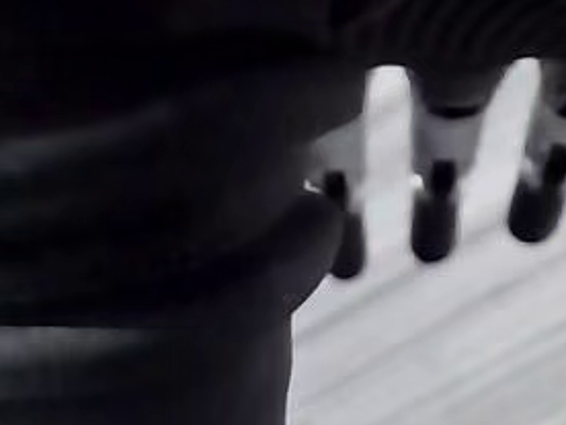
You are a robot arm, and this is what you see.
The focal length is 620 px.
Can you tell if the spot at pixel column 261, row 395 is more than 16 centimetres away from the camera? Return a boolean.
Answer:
False
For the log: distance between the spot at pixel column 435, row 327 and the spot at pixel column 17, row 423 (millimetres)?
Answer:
Close to 621 millimetres.
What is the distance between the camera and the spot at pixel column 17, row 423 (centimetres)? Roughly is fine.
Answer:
Roughly 7 centimetres.
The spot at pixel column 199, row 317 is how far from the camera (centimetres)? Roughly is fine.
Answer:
Approximately 6 centimetres.
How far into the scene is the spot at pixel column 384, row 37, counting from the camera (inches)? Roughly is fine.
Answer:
About 3 inches from the camera.
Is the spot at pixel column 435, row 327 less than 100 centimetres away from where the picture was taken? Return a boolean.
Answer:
True
